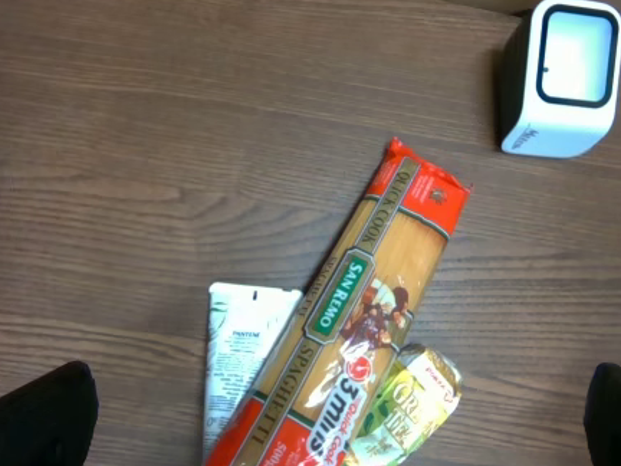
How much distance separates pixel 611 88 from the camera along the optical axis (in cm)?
39.6

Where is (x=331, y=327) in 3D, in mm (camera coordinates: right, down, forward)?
(15, 67, 334)

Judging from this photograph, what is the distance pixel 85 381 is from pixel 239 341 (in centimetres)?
27.3

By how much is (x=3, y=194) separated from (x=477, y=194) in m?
0.414

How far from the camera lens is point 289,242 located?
0.408 meters

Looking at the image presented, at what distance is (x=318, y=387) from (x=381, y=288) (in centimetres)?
8.7

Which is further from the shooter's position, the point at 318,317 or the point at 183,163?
the point at 183,163

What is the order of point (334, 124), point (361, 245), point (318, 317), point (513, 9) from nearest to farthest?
point (318, 317) → point (361, 245) → point (334, 124) → point (513, 9)

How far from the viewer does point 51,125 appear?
16.28 inches

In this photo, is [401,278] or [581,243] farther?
[581,243]

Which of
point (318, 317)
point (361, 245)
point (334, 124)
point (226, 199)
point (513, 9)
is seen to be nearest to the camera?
point (318, 317)

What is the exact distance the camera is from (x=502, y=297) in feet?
1.357

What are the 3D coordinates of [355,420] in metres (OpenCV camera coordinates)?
(0.031, 0.126, 0.314)

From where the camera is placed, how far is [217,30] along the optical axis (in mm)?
451

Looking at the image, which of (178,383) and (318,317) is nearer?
(318,317)

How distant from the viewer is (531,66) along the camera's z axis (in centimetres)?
39.1

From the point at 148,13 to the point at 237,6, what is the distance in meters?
0.085

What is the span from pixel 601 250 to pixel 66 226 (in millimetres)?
483

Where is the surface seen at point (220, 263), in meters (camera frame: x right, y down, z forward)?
(-0.075, 0.026, 0.398)

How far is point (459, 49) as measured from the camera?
0.473 meters

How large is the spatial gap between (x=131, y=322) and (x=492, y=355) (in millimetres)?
303

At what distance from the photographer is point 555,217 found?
438 mm

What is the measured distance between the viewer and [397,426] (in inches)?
13.19
